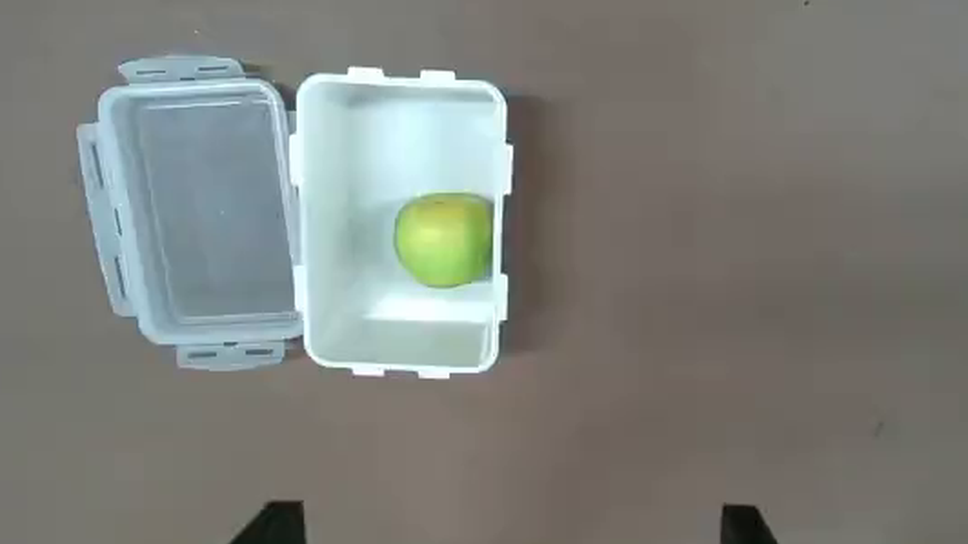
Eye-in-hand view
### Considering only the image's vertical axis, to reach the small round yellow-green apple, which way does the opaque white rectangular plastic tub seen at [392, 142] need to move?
down

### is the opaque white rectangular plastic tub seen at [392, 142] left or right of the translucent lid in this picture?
right

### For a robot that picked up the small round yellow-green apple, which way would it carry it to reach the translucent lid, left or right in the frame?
left

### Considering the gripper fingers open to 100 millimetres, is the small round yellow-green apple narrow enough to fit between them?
yes

